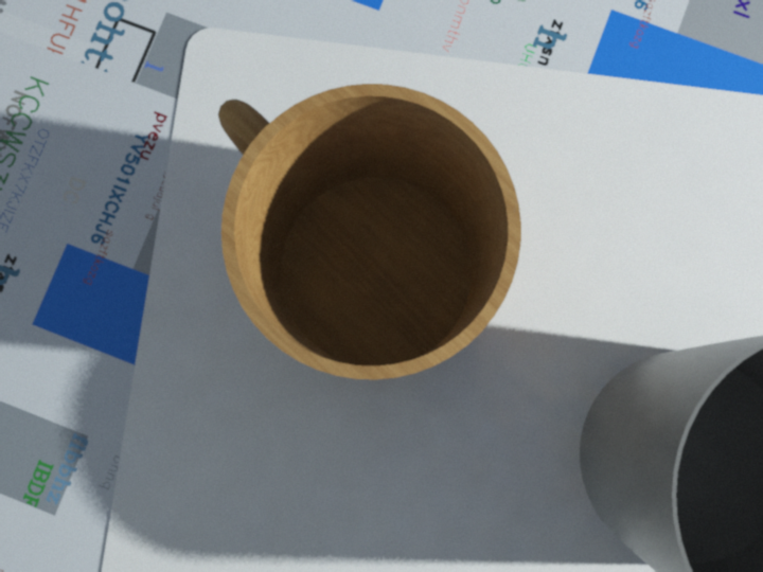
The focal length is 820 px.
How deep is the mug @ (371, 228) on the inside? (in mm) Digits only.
99
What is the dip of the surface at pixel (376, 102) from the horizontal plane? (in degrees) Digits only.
90
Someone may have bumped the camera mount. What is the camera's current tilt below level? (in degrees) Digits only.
84
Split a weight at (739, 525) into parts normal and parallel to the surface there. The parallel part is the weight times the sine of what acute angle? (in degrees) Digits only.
0
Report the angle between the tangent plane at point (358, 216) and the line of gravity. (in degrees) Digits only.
90
